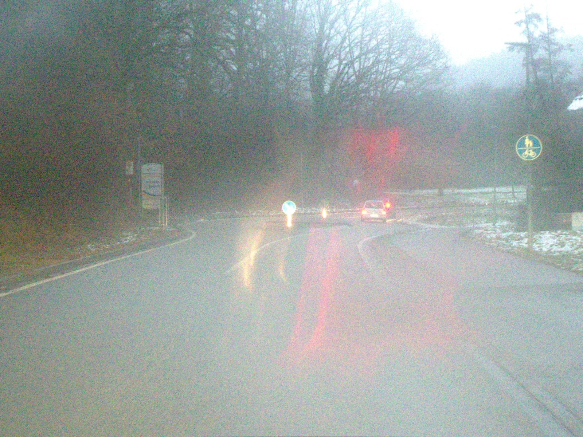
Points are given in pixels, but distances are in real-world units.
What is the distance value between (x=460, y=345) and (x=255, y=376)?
9.10ft

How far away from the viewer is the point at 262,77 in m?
59.3

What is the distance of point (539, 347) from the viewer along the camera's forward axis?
12.8m

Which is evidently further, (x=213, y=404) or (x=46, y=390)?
(x=46, y=390)

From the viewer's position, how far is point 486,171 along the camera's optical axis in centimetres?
2926

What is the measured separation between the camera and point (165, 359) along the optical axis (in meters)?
11.6

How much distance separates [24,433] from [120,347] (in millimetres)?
4650

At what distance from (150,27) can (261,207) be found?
29.9 ft

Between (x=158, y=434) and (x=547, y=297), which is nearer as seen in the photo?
(x=158, y=434)

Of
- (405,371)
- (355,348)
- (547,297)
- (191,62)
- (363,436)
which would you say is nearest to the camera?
(363,436)

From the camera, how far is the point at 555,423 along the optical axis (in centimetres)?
850

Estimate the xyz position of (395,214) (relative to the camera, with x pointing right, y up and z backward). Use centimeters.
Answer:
(654, 25, -7860)

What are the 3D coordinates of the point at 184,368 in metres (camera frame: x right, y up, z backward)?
(-0.94, -1.31, -10.95)

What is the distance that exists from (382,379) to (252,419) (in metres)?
2.23

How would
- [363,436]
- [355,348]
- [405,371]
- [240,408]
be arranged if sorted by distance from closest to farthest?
1. [363,436]
2. [240,408]
3. [405,371]
4. [355,348]

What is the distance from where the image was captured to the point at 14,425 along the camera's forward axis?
26.7 ft

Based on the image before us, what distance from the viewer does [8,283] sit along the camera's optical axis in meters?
19.7

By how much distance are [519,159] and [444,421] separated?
21261 mm

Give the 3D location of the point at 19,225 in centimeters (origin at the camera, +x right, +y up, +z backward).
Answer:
(-619, -17, -2846)

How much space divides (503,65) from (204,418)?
2164cm

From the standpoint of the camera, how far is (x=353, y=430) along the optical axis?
27.0 feet

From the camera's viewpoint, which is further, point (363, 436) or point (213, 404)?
point (213, 404)

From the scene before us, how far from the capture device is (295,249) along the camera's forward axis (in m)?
54.8
